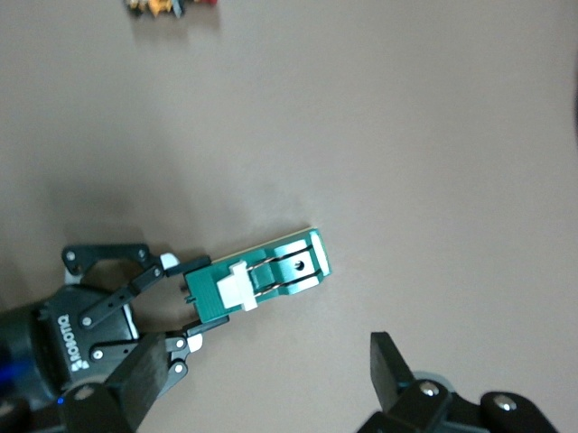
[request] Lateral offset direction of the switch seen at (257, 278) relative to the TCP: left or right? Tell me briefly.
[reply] Left, that's it.
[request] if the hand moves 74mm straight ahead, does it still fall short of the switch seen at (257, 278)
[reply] yes
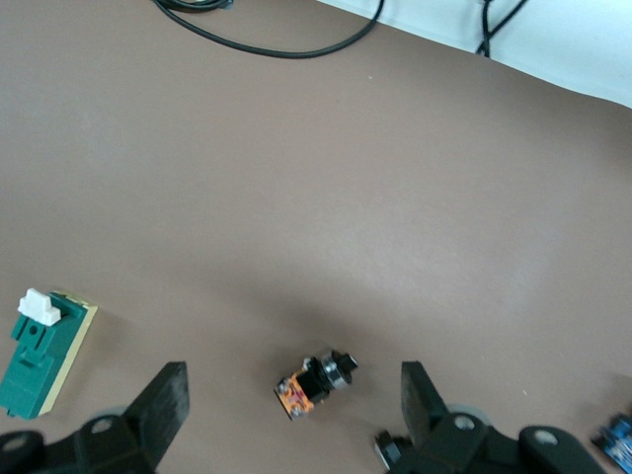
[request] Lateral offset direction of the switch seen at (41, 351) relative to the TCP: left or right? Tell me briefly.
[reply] Left, that's it.
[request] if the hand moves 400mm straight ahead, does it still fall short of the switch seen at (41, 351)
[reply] no
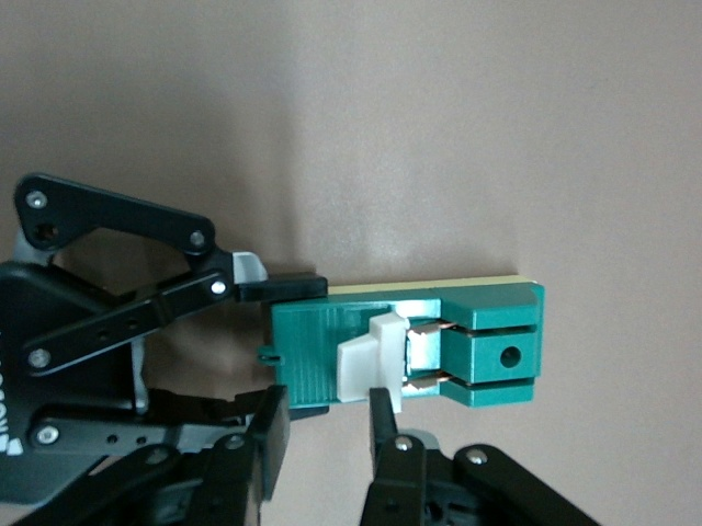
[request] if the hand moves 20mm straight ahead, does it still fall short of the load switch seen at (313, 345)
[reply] no
